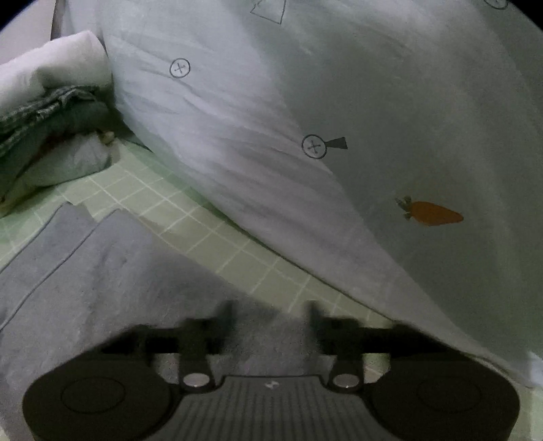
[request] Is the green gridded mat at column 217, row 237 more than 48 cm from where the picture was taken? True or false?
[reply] False
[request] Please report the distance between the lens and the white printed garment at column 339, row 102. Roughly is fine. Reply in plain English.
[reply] The distance between the lens and the white printed garment at column 339, row 102 is 21 cm.
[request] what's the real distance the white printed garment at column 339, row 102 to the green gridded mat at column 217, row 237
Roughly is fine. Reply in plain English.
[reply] Taking depth into account, the white printed garment at column 339, row 102 and the green gridded mat at column 217, row 237 are 19 cm apart.
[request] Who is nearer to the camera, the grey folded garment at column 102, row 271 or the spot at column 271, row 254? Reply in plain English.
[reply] Depth-wise, of the grey folded garment at column 102, row 271 and the spot at column 271, row 254, the nearer is the grey folded garment at column 102, row 271.
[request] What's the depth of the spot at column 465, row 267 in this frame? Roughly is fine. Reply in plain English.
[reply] The distance between the camera and the spot at column 465, row 267 comes out to 21 cm.
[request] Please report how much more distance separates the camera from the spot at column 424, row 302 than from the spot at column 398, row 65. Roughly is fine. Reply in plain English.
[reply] Along the optical axis, the spot at column 424, row 302 is offset behind the spot at column 398, row 65 by 10 cm.
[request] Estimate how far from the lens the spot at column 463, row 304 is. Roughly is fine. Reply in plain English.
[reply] The spot at column 463, row 304 is at a depth of 23 cm.
